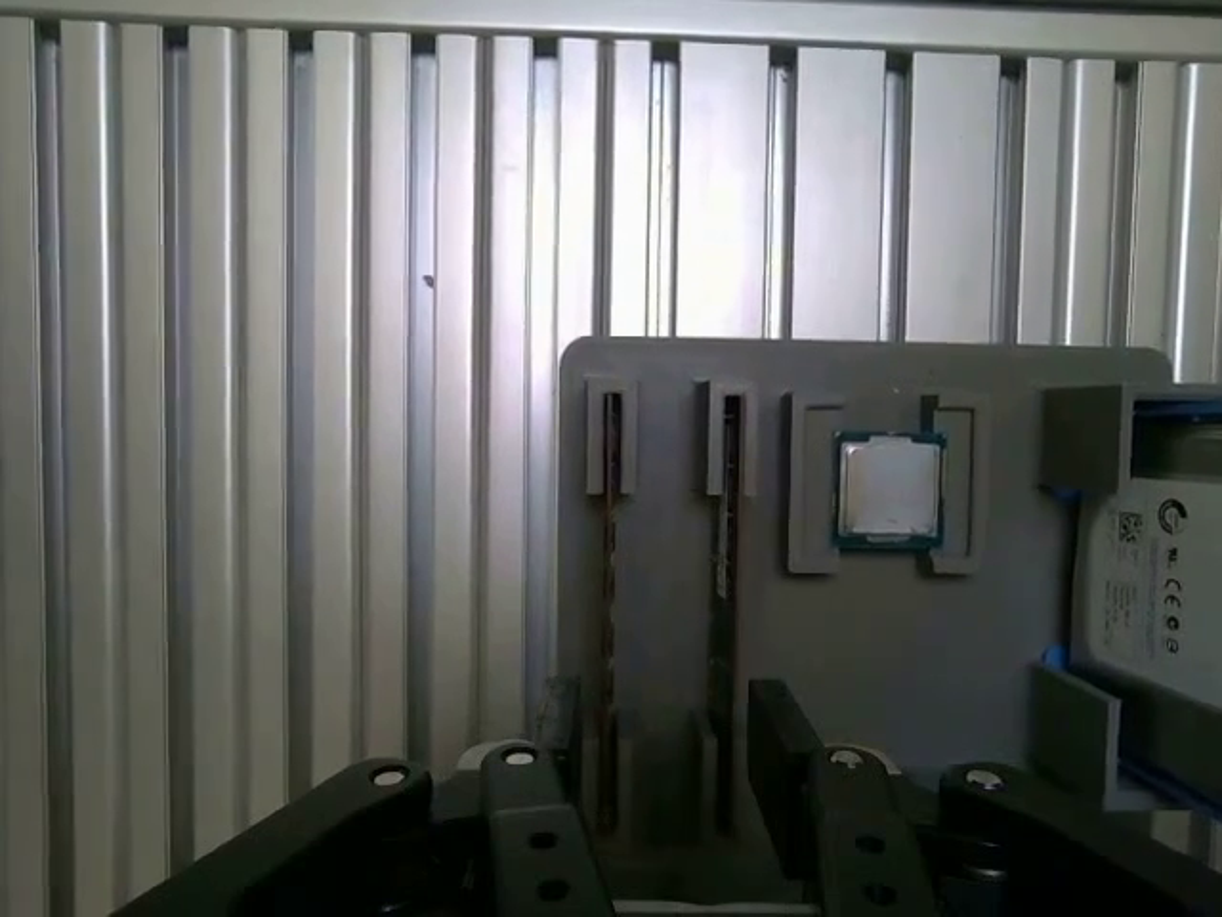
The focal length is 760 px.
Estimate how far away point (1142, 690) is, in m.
0.218
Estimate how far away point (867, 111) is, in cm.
25.1
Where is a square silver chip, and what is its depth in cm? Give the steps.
Location: (888, 501)
Edges: (888, 545), (891, 434)
Apparent size = √((891 - 888)² + (545 - 434)²) = 111 px
Physical size ≈ 3.5 cm
Depth = focal length × physical size / apparent size = 760 × 3.5 / 111 = 24.0 cm
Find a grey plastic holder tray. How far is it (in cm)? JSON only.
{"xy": [905, 654], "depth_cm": 25.1}
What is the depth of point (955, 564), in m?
0.240
